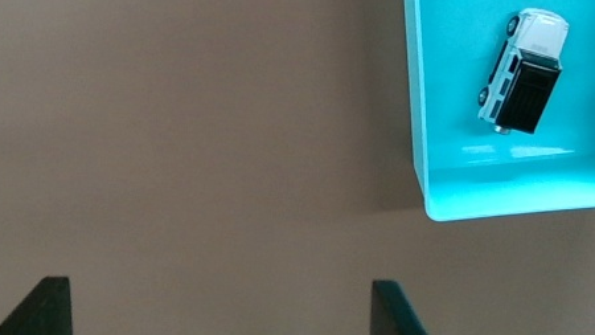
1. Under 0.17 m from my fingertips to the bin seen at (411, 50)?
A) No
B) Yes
A
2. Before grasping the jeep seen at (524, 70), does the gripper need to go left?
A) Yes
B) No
B
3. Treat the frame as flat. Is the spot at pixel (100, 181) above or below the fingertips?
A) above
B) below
A
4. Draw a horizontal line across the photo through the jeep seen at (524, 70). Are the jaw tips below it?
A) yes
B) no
A
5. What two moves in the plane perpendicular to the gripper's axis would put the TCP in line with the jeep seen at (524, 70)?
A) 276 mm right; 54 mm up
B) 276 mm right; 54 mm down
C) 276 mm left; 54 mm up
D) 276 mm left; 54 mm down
A
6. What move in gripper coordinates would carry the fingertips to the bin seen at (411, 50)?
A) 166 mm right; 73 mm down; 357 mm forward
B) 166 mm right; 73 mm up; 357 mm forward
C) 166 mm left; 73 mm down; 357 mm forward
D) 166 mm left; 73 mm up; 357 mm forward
B
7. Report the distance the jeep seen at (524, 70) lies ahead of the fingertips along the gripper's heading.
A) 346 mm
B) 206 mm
A
